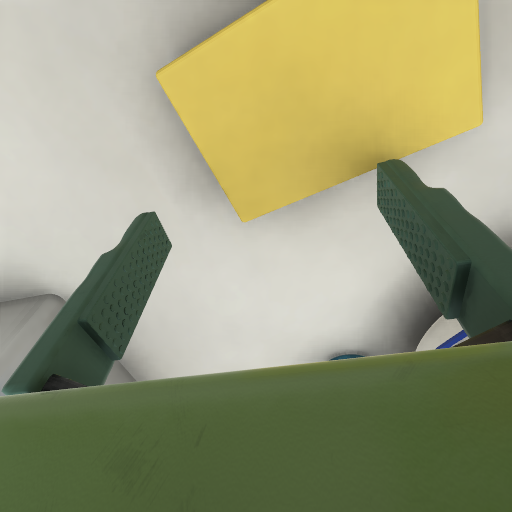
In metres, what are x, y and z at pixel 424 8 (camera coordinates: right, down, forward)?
(0.061, -0.089, 0.108)

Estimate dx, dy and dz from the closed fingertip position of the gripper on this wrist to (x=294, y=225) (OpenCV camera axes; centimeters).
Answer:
(2.3, 0.2, 6.1)

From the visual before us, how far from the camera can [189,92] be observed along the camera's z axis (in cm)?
12.7

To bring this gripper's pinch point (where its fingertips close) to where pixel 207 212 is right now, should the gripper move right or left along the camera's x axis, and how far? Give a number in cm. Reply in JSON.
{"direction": "left", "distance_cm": 3.6}

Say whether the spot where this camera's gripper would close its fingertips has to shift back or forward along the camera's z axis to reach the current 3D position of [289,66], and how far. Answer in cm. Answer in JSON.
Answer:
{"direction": "back", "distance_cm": 2.5}

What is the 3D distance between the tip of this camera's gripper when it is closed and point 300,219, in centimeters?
6.3

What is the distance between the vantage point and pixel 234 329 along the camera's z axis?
10.79 inches

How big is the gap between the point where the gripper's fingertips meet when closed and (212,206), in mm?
64

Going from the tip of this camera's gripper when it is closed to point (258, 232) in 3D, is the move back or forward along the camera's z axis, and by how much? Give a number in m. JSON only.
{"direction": "forward", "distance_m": 0.065}

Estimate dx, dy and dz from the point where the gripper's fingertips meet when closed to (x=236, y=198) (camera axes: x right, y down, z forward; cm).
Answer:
(-1.4, -0.7, 1.1)

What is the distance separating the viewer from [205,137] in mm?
138

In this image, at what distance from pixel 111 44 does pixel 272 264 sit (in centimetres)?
16.0

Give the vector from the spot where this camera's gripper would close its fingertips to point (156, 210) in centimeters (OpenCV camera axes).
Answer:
(-7.1, -0.8, 5.7)

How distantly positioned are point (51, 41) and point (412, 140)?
180 mm

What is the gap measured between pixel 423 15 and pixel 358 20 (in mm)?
23

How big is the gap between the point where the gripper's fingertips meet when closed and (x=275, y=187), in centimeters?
1.5

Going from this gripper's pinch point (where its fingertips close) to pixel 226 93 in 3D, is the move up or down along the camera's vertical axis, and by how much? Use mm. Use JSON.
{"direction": "up", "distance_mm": 46}

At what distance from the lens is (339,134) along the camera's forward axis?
135mm

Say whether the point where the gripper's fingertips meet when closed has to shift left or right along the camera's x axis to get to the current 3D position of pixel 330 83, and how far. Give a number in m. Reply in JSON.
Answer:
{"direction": "right", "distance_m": 0.027}

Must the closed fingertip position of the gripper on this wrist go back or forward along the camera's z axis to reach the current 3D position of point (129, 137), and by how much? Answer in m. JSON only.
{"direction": "forward", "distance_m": 0.029}
